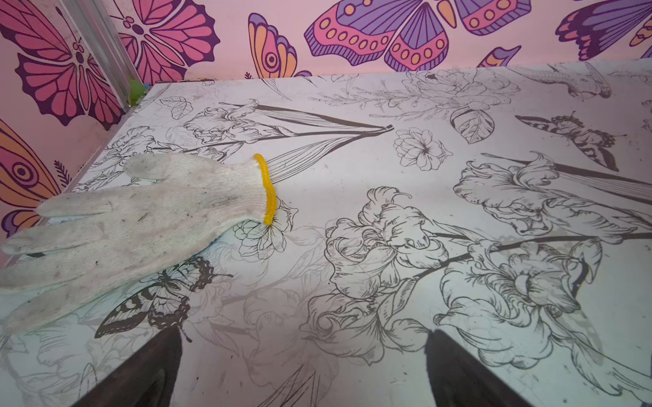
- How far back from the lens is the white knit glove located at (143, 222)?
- Approx. 199 millimetres.
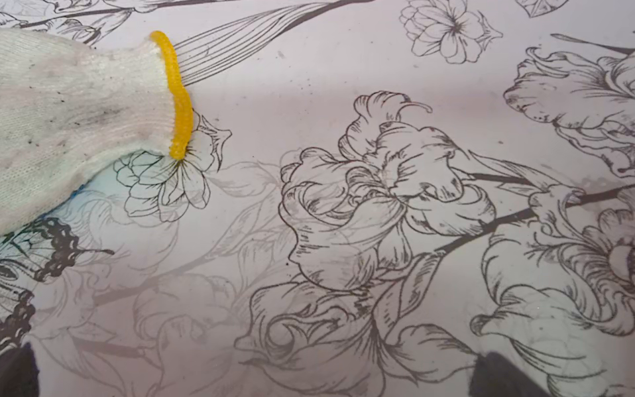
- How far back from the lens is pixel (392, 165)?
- Approx. 214 millimetres.
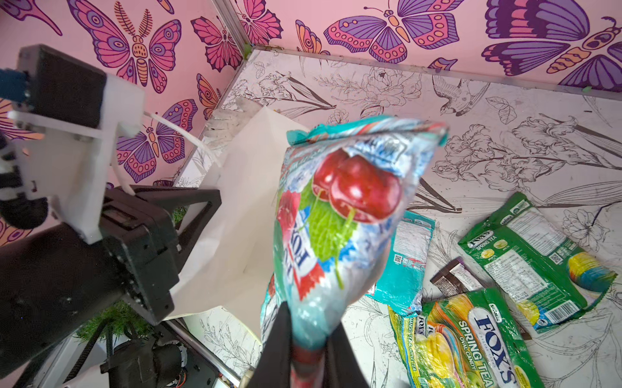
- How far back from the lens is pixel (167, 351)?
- Approx. 413 millimetres.
